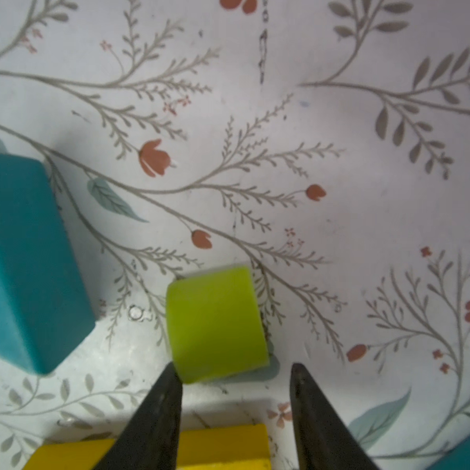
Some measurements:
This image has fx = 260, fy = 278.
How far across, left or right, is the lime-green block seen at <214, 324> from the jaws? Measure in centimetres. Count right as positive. -0.8
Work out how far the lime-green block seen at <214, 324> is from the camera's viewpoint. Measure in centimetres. 8.5
